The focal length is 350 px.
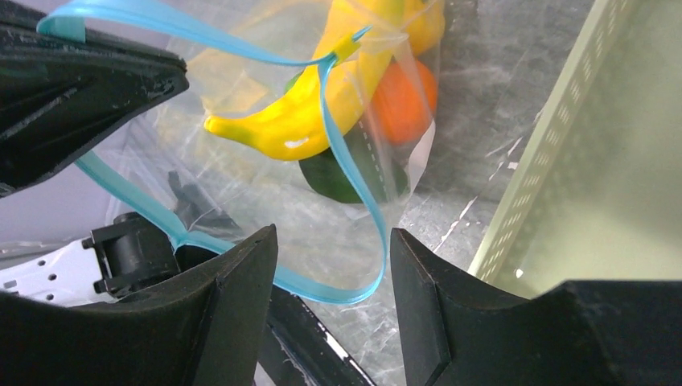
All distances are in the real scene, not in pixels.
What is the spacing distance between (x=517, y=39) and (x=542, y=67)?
30mm

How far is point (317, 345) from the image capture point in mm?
399

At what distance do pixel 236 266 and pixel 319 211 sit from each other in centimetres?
29.1

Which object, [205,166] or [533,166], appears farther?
[205,166]

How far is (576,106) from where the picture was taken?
0.817 feet

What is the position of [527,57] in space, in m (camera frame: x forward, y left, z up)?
(0.267, -0.139, 0.103)

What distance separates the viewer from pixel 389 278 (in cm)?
34.5

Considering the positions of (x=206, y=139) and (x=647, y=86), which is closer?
(x=647, y=86)

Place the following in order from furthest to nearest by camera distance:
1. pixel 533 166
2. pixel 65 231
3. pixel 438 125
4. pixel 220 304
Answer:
pixel 65 231 → pixel 438 125 → pixel 533 166 → pixel 220 304

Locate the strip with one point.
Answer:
(372, 206)

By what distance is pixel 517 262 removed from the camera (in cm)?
27.9

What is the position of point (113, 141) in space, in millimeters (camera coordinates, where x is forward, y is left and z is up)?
(618, 417, 88)

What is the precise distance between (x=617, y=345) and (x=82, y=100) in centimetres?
17.3

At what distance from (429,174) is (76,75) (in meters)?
0.257

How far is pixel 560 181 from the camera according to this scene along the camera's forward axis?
25.9cm

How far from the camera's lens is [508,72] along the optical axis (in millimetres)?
275

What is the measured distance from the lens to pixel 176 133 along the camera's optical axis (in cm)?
53.5

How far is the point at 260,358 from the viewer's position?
1.454 ft
